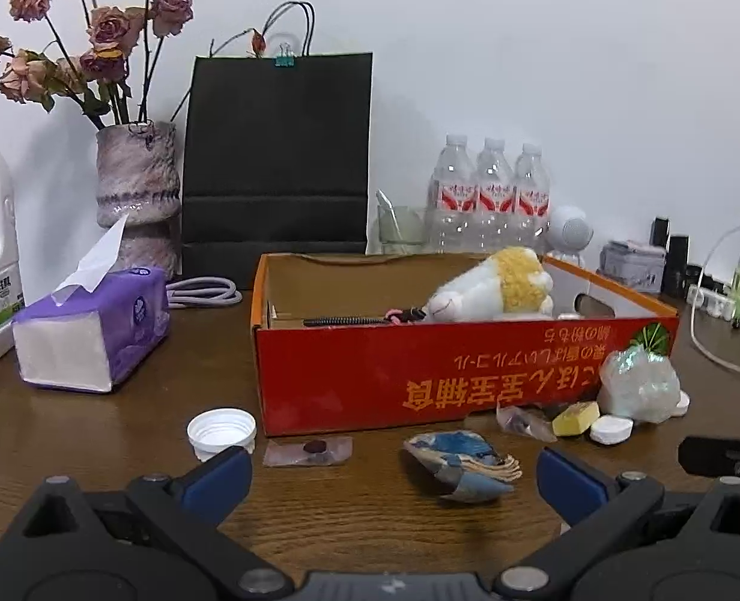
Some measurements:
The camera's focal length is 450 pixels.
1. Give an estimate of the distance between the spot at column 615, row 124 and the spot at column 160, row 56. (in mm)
approx. 798 mm
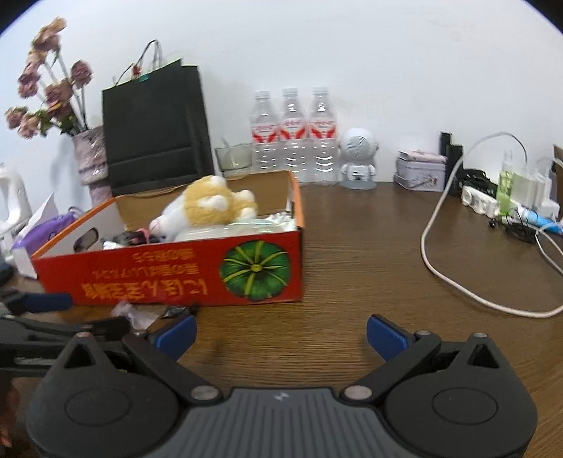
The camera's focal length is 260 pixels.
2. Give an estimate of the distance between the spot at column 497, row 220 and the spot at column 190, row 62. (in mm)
approx. 749 mm
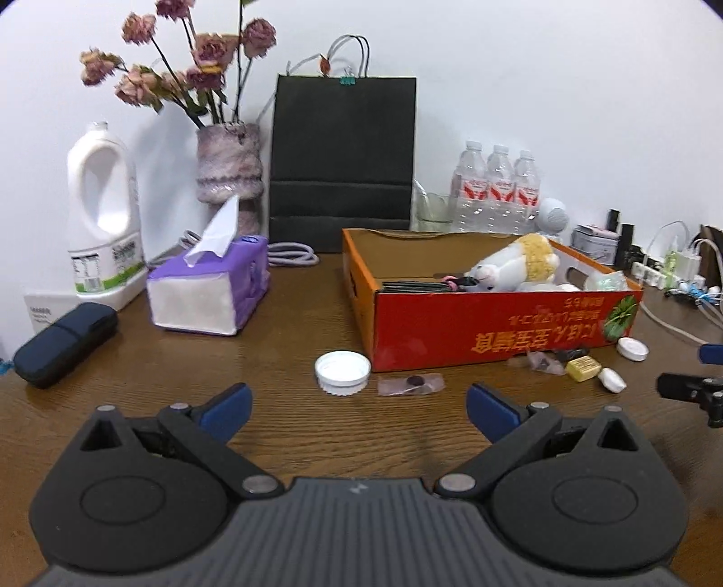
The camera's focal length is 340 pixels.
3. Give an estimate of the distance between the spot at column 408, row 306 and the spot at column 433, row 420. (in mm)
approx. 85 mm
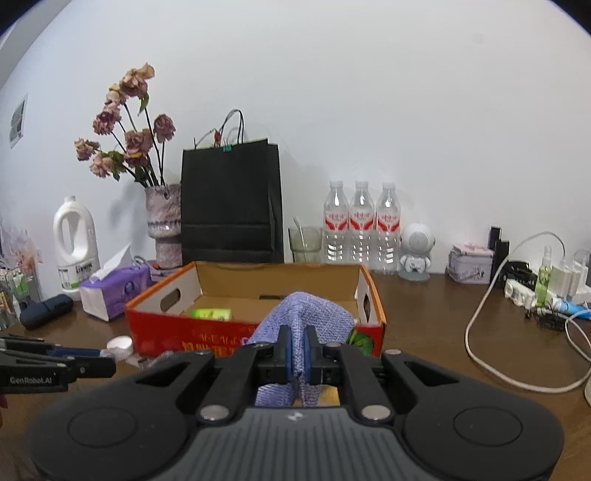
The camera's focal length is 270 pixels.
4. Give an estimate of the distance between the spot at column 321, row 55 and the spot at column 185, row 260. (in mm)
approx. 670 mm
